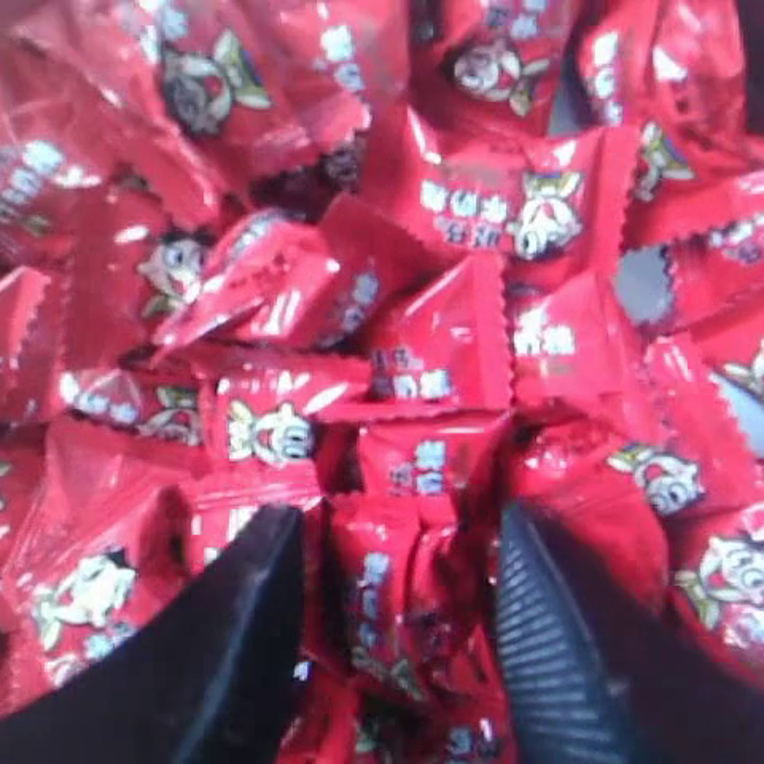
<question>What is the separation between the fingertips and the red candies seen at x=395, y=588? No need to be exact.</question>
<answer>Around 1 cm, I'd say.</answer>
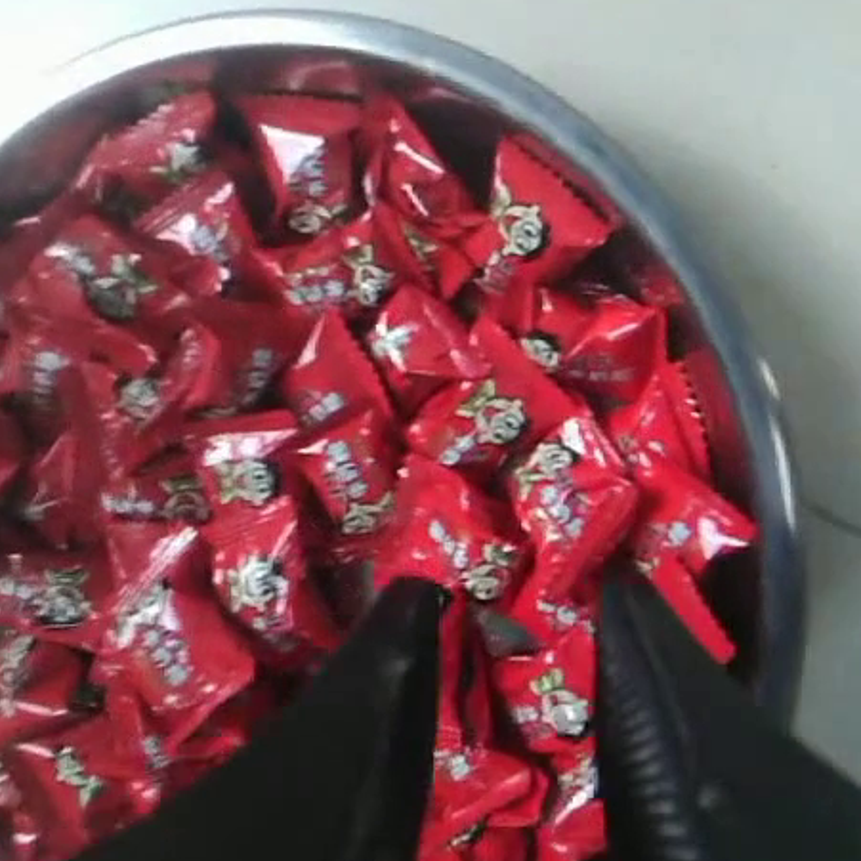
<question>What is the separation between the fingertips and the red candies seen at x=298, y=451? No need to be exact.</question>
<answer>Around 11 cm, I'd say.</answer>
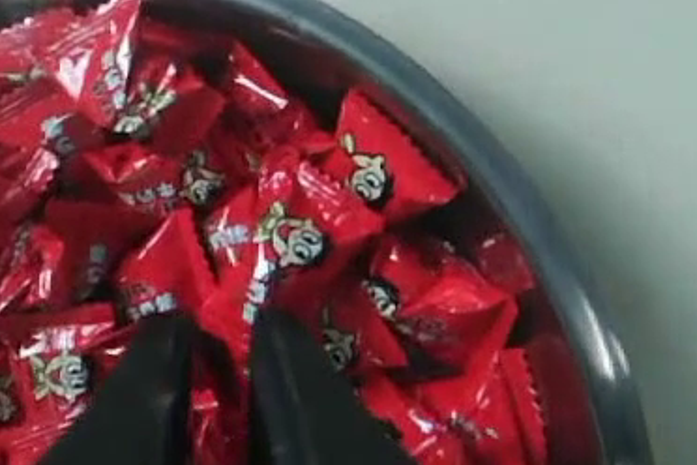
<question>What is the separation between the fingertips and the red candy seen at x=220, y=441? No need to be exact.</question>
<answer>Around 9 cm, I'd say.</answer>
